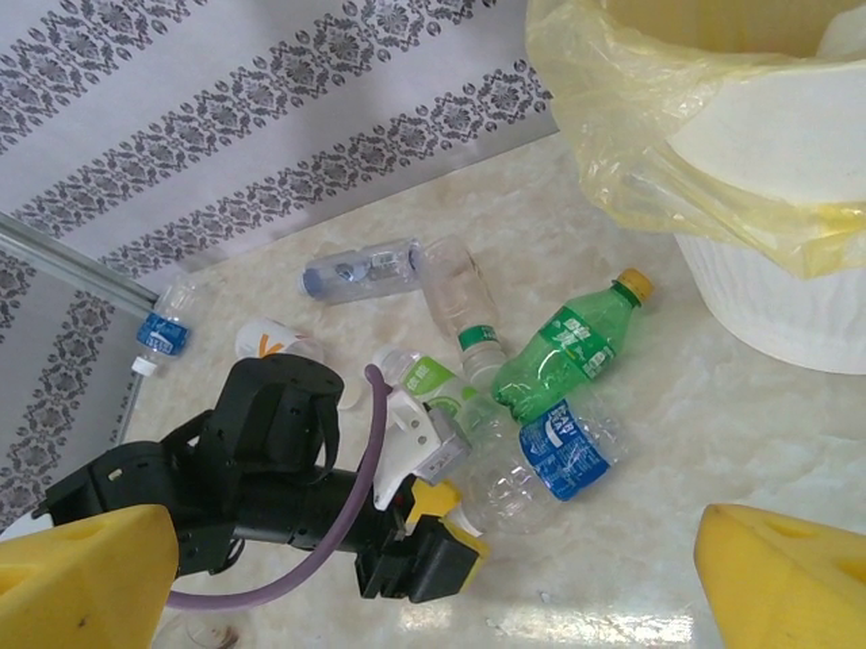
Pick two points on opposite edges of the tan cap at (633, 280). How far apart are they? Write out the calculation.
Actual span ≈ 3.0 cm
Endpoints: (623, 271), (650, 296)
Span in the image = √((650 − 623)² + (296 − 271)²) = 37 px
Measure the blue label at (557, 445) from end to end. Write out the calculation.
Actual span ≈ 6.0 cm
Endpoints: (539, 419), (585, 486)
Span in the image = √((585 − 539)² + (486 − 419)²) = 81 px
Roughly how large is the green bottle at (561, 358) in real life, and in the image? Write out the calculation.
Actual span ≈ 15.6 cm
Endpoints: (511, 409), (644, 276)
Span in the image = √((644 − 511)² + (409 − 276)²) = 188 px
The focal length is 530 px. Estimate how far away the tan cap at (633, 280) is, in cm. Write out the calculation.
Depth = focal length × actual span ÷ span in the image = 530 × 3.0 ÷ 37 = 43.0 cm
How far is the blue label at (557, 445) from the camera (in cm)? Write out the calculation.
Depth = focal length × actual span ÷ span in the image = 530 × 6.0 ÷ 81 = 39.3 cm
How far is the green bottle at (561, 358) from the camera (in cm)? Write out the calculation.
Depth = focal length × actual span ÷ span in the image = 530 × 15.6 ÷ 188 = 44.0 cm
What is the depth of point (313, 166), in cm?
68.8
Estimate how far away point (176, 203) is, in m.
0.76
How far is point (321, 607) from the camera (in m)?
0.51
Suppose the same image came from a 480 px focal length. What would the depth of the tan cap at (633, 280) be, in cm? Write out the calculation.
Depth = focal length × actual span ÷ span in the image = 480 × 3.0 ÷ 37 = 38.9 cm
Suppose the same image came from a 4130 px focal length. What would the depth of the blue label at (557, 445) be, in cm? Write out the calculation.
Depth = focal length × actual span ÷ span in the image = 4130 × 6.0 ÷ 81 = 305.9 cm
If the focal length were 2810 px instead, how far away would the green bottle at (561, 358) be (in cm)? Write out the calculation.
Depth = focal length × actual span ÷ span in the image = 2810 × 15.6 ÷ 188 = 233.2 cm
